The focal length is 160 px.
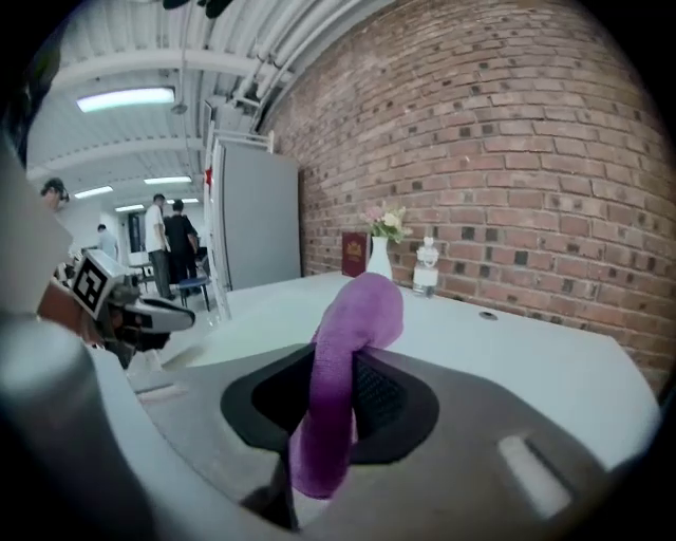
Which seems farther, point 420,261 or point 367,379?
point 420,261

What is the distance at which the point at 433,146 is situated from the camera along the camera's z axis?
44.9cm

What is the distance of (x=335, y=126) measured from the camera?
2.547ft

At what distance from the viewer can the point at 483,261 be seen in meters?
0.41

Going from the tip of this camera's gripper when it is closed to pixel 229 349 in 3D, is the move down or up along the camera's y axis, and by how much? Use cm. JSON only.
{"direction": "down", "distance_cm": 11.8}

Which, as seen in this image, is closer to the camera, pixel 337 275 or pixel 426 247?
pixel 426 247

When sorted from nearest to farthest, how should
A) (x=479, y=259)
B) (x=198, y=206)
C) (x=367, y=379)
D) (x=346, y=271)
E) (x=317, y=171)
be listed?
(x=367, y=379)
(x=479, y=259)
(x=346, y=271)
(x=317, y=171)
(x=198, y=206)

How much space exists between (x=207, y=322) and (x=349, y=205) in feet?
6.65

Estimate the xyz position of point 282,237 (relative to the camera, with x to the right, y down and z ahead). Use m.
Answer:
(-0.349, -0.195, 1.034)

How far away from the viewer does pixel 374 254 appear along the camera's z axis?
0.61m

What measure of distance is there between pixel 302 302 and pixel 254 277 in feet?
1.95

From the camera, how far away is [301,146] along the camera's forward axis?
1.06 metres

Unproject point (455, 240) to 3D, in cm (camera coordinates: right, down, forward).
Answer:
(41.6, -8.9, 46.9)

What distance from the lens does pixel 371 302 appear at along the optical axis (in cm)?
10.8

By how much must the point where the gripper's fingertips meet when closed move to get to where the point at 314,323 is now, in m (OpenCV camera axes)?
(-0.044, 0.092, 0.280)

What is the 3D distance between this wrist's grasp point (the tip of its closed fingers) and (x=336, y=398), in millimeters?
39

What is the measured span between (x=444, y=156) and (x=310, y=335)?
707 mm

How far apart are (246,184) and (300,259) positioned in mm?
673

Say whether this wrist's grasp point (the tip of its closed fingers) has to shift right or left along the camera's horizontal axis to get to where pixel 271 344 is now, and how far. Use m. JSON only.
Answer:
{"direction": "left", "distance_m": 0.123}

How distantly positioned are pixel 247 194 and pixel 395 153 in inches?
32.38

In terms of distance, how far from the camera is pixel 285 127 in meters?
1.21

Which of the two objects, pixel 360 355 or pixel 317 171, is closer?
pixel 360 355

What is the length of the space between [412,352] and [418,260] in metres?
0.35

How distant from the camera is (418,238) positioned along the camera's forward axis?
572 mm

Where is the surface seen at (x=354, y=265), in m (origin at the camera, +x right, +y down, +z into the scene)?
(0.097, -0.003, 0.779)

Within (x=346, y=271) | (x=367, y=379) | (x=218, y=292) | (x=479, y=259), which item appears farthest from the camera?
(x=218, y=292)

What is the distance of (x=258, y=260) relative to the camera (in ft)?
3.12
